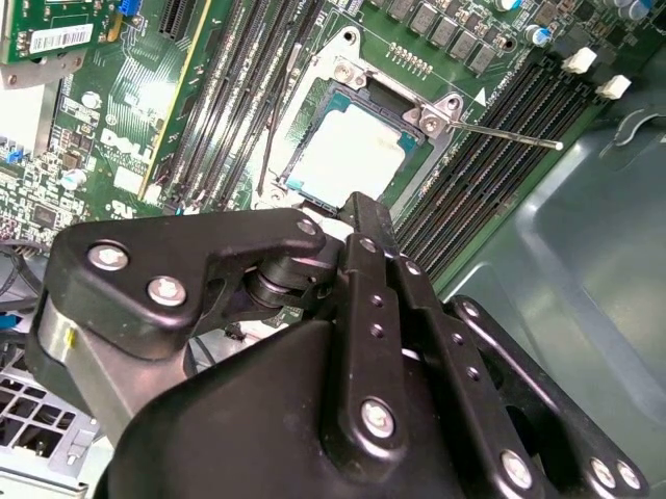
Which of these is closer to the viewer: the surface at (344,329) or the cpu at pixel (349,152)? the surface at (344,329)
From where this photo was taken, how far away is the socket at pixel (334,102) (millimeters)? roughly 188 millimeters
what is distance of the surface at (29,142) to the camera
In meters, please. roughly 0.196 meters
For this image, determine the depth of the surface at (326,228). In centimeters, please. roughly 13.7 centimeters
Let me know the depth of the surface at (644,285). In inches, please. roughly 5.7 inches
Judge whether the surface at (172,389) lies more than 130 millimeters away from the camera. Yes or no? no
